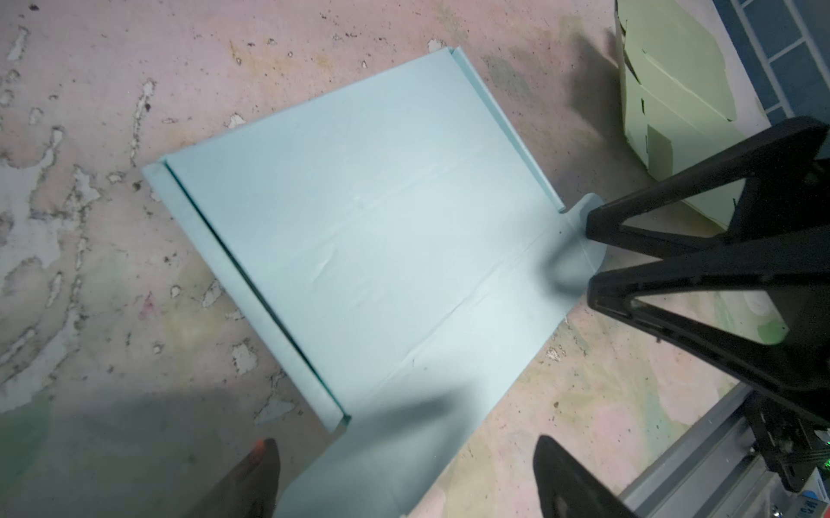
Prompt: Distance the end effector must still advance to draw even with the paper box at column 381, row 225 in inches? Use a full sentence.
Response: Ignoring sideways offset, the paper box at column 381, row 225 is ahead of the fingertips along the gripper's pointing direction by 2.1 inches.

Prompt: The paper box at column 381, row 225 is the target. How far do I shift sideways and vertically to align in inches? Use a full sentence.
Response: The sideways and vertical offset from the gripper's axis to the paper box at column 381, row 225 is 0.3 inches to the left and 2.1 inches up.

